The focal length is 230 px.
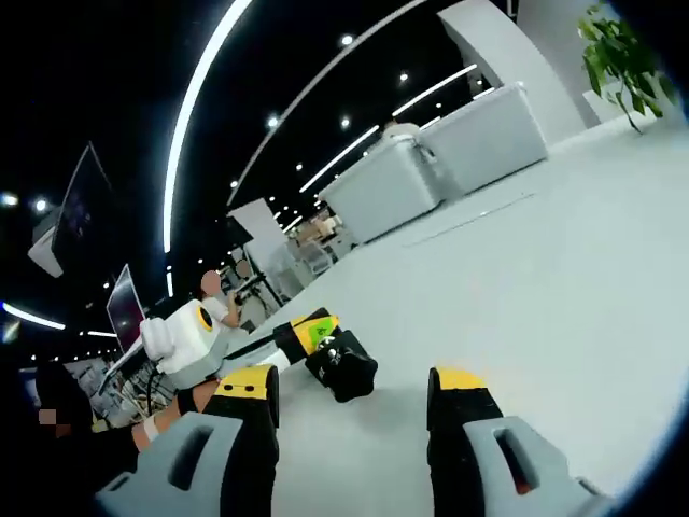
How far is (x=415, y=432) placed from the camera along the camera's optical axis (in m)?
0.094

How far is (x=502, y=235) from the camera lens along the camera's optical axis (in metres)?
0.247

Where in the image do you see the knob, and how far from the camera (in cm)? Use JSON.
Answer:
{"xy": [342, 369], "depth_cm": 13.1}

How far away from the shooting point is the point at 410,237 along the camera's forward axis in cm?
55.7

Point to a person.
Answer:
(210, 285)

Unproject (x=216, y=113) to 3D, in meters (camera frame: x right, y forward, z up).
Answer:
(-1.745, 2.058, 1.861)

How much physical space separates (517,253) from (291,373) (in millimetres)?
285

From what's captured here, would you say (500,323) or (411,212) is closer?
(500,323)

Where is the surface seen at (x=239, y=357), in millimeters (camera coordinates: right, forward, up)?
(-110, 185, -94)

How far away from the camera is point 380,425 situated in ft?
0.362

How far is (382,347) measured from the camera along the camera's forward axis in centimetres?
19.8

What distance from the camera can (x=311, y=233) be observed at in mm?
4224

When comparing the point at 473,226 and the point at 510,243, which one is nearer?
the point at 510,243

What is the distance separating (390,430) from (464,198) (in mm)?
648

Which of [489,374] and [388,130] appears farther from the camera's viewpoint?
[388,130]

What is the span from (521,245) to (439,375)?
0.194m

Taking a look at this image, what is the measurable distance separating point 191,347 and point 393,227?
0.773 m

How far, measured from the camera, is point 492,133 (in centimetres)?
48.7

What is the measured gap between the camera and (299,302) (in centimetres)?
61.3
